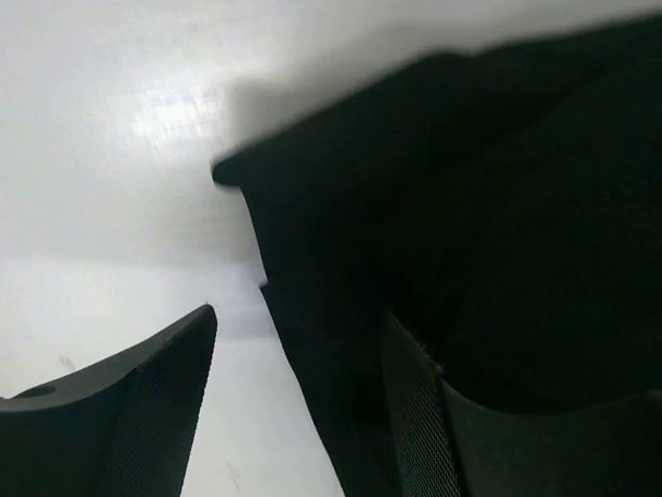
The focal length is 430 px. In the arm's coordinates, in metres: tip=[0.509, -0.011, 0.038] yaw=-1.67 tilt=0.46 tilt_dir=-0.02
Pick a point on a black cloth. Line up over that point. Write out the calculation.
Black cloth: at (476, 196)
Going straight down, the gripper lands at: (298, 294)
Gap right in the picture ≈ 0.059 m
Gap up in the picture ≈ 0.039 m
Picture right, in the arm's axes = (cos(yaw), sin(yaw)) = (cos(-1.67), sin(-1.67)) = (-0.099, -0.995)
Picture up, in the arm's axes = (-sin(yaw), cos(yaw)) = (0.995, -0.099)
Move = gap right · picture right + gap up · picture up = 0.059 · (-0.099, -0.995) + 0.039 · (0.995, -0.099) = (0.033, -0.063) m
Target = tip + move = (0.509, -0.011) + (0.033, -0.063) = (0.542, -0.074) m
Distance to move = √(0.033² + (-0.063)²) = 0.071 m
Lined up already (within 0.02 m)? 0.071 ≥ 0.02, so no
